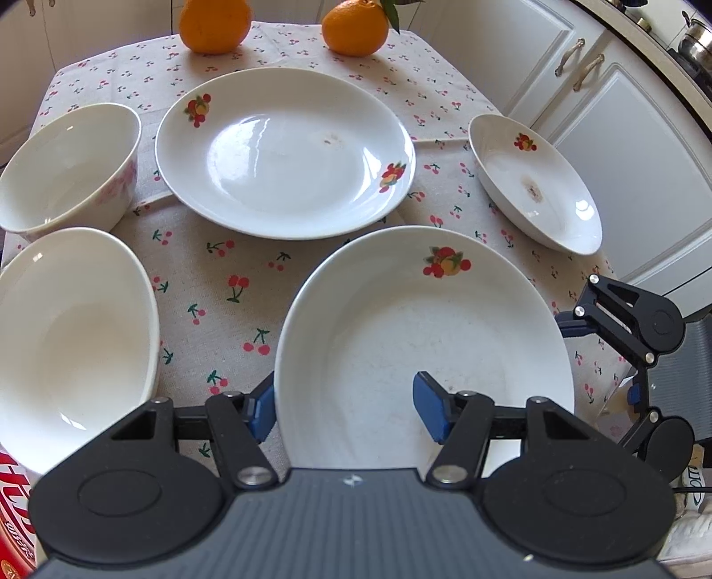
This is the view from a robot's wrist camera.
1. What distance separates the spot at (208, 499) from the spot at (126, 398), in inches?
I get 5 in.
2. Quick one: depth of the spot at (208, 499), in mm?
It's about 50 mm away.
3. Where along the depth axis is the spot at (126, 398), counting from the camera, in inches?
Close to 5 in.
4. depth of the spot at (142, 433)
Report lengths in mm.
Roughly 78 mm from the viewpoint.
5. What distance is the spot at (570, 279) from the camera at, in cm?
Its depth is about 28 cm.
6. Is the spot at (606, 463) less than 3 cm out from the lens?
No
